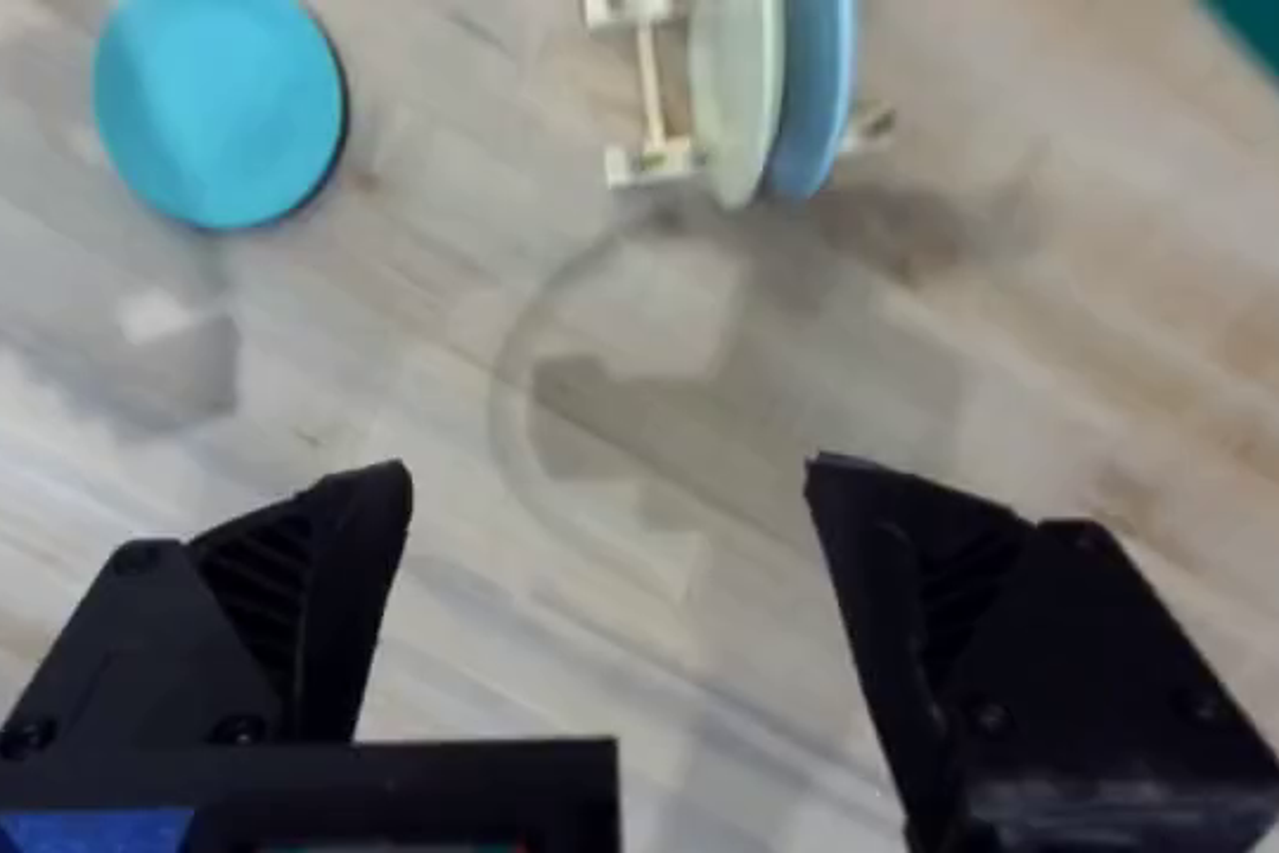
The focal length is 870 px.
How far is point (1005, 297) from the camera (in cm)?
39.9
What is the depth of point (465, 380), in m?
0.419
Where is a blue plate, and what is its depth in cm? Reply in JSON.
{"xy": [216, 72], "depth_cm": 39.2}
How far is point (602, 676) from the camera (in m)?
0.447
